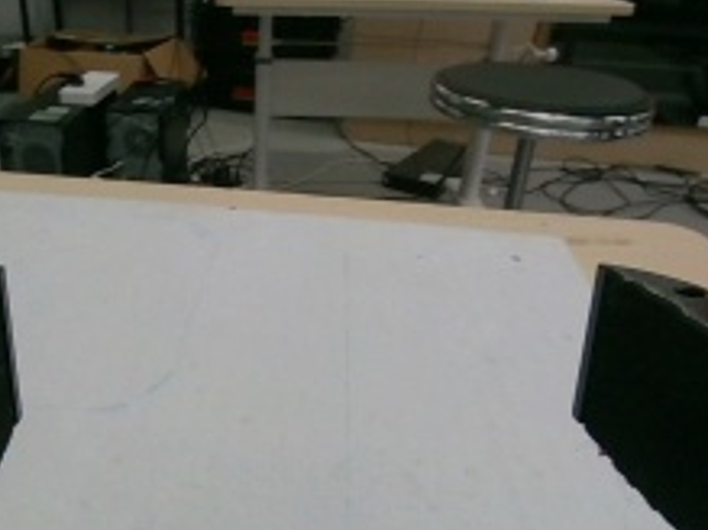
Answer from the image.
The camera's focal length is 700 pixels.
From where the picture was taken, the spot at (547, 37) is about 2.557 m away.
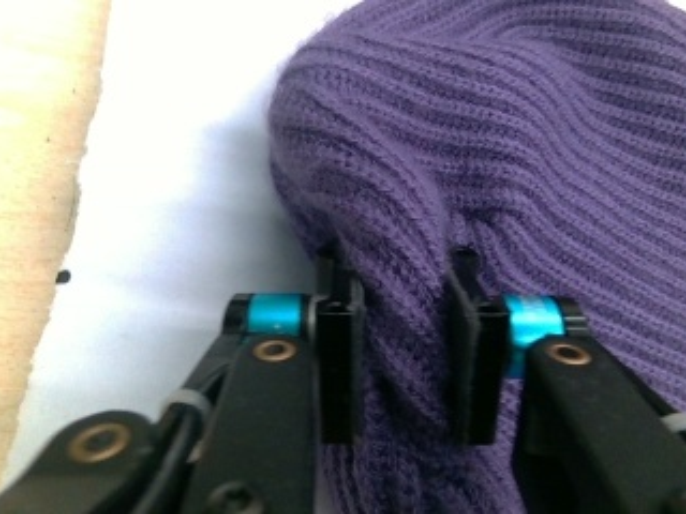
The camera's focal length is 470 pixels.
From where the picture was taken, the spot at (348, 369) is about 0.082 m away.
